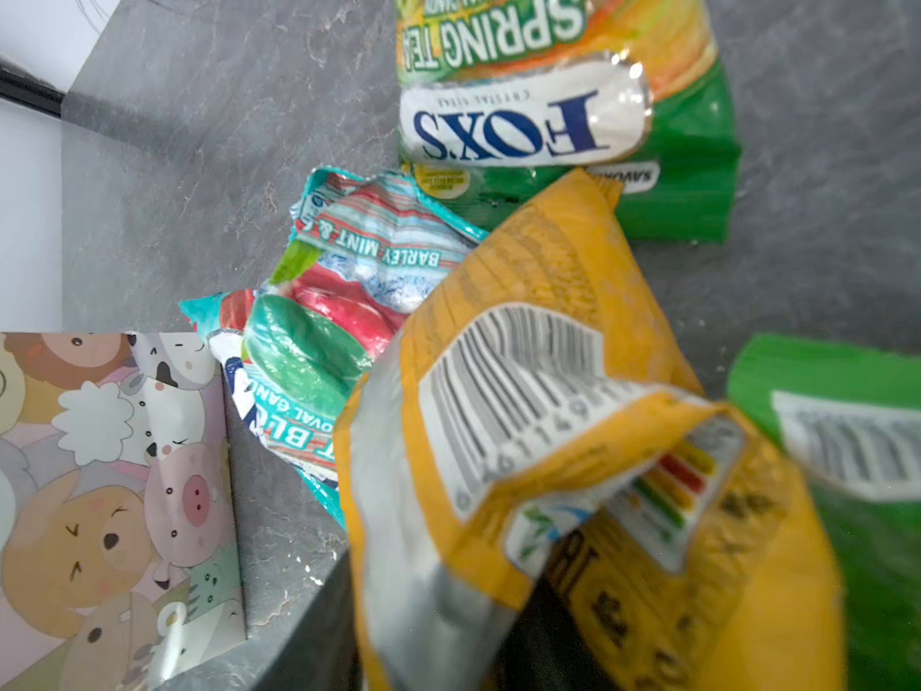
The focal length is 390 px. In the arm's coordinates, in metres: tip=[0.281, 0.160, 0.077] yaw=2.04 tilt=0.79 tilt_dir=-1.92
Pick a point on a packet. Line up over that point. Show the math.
Packet: at (542, 87)
Spot straight below the gripper: (534, 496)
Gap right in the picture: about 0.022 m
Gap up in the picture: about 0.118 m
Picture right, in the arm's axes = (cos(yaw), sin(yaw)) = (cos(2.04), sin(2.04)) = (-0.452, 0.892)
Picture up, in the arm's axes = (-sin(yaw), cos(yaw)) = (-0.892, -0.452)
Move = gap right * picture right + gap up * picture up = 0.022 * (-0.452, 0.892) + 0.118 * (-0.892, -0.452) = (-0.115, -0.034) m
New position = tip + move = (0.281, 0.160) + (-0.115, -0.034) = (0.166, 0.126) m
Distance to move = sqrt((-0.115)^2 + (-0.034)^2) = 0.120 m
Already lined up (within 0.02 m)? 0.120 >= 0.02, so no
